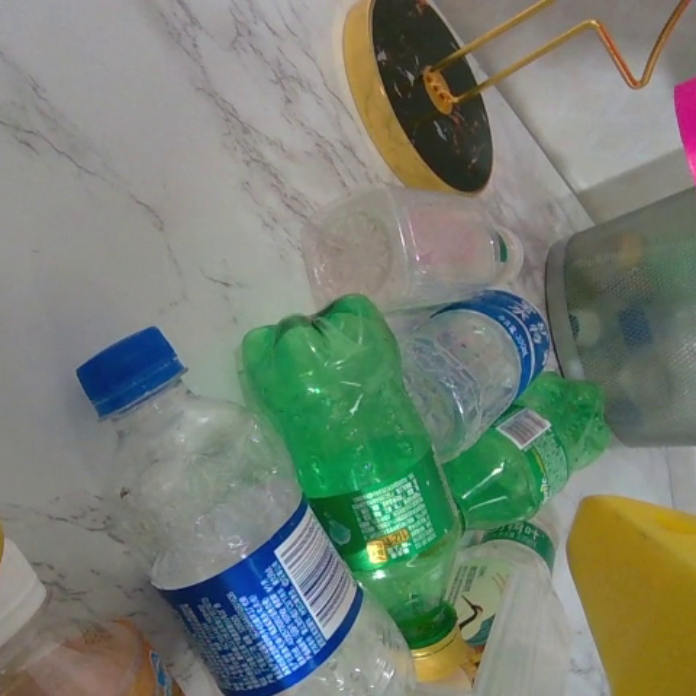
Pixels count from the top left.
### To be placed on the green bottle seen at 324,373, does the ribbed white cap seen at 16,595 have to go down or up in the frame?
Up.

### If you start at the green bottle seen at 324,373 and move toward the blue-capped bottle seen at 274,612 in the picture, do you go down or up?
Down.

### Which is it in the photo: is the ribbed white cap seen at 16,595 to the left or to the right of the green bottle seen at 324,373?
Left.

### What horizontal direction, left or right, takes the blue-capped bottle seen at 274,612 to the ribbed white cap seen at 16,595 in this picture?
Left.

